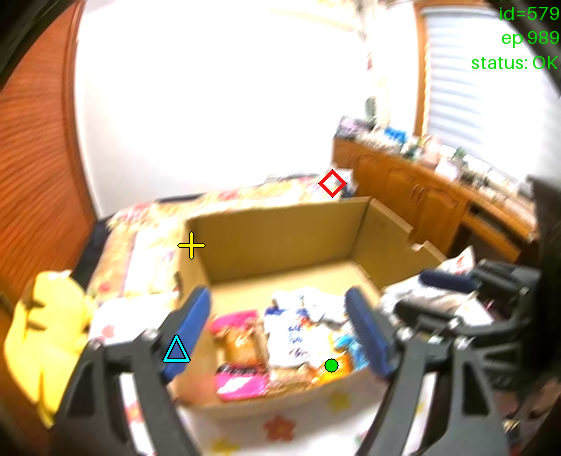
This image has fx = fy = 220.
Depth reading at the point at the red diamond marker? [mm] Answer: Approx. 1407 mm.
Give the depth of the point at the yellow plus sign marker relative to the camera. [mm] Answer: Approx. 275 mm.
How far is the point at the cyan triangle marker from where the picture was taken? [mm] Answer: Approx. 70 mm.
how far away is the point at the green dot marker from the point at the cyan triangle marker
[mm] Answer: Approx. 211 mm.
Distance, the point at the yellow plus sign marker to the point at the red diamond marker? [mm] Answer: Approx. 1280 mm.
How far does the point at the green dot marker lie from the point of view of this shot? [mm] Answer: Approx. 216 mm.
